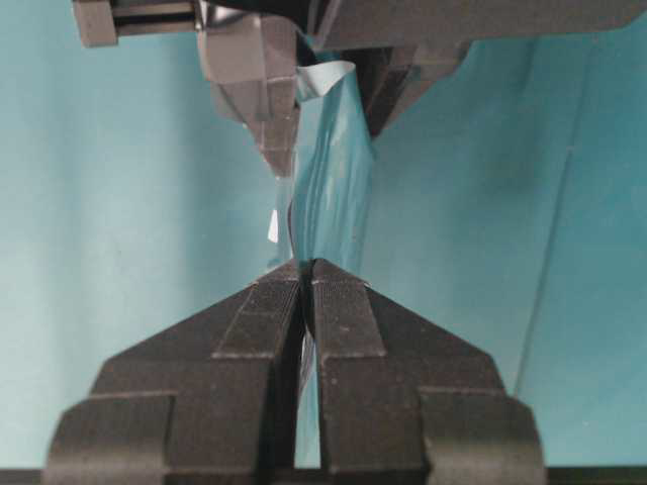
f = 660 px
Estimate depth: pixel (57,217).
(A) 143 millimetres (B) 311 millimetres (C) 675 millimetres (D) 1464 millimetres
(B)
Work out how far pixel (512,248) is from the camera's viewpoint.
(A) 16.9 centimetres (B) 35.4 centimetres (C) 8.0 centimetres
(B)
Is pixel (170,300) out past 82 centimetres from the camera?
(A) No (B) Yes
(A)
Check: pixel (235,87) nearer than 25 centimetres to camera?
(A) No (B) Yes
(B)
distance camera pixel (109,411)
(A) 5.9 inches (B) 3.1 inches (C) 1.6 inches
(B)
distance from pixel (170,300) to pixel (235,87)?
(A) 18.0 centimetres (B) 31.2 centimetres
(A)
